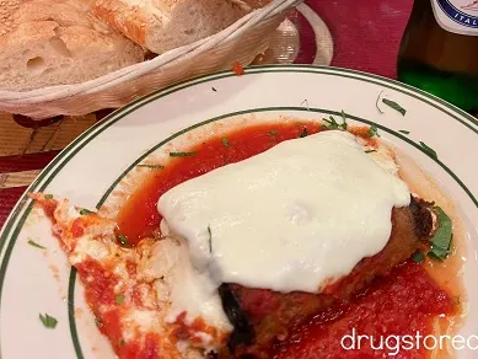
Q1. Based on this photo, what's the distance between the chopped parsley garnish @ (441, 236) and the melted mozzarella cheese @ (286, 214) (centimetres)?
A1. 8.3

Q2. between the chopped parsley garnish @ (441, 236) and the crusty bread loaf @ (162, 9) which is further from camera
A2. crusty bread loaf

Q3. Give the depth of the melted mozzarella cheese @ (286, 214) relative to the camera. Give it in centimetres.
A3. 37.0

